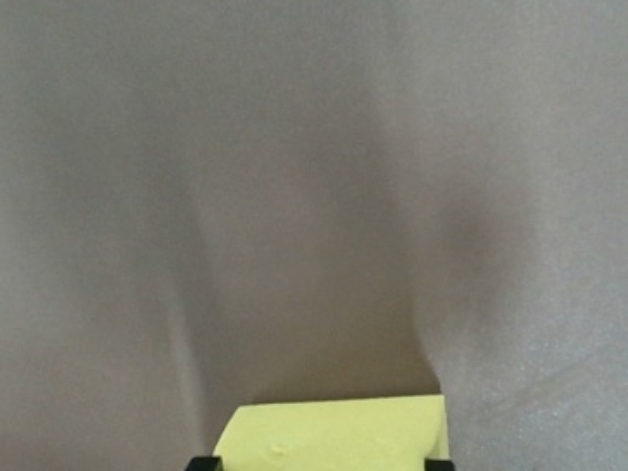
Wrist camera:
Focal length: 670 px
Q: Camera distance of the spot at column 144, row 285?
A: 195 millimetres
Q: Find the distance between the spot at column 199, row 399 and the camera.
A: 198 millimetres
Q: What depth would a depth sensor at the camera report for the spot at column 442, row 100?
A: 171 millimetres
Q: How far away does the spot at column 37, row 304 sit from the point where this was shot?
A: 202 millimetres
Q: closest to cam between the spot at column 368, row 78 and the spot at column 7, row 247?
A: the spot at column 368, row 78
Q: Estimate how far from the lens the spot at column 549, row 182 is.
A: 169 millimetres
